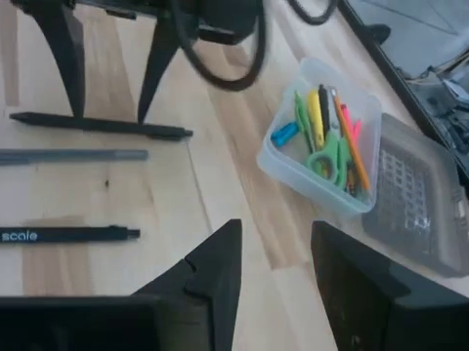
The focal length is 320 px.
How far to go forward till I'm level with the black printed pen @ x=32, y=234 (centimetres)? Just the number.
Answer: 8.1
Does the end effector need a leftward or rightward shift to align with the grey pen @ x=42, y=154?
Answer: left
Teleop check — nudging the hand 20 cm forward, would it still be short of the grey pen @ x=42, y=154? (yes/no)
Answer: No.
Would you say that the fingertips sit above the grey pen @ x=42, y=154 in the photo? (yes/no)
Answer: No.
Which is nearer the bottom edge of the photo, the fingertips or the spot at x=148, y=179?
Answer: The fingertips.
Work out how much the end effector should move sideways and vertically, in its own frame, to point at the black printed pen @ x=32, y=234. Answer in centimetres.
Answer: 15.0 left / 5.0 down
